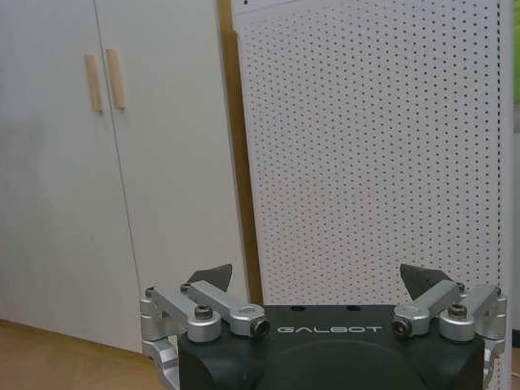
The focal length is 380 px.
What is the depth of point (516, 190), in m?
1.103
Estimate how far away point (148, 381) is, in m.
1.190
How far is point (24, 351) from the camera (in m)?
1.415
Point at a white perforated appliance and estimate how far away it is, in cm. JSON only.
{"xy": [377, 62], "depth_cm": 72.6}
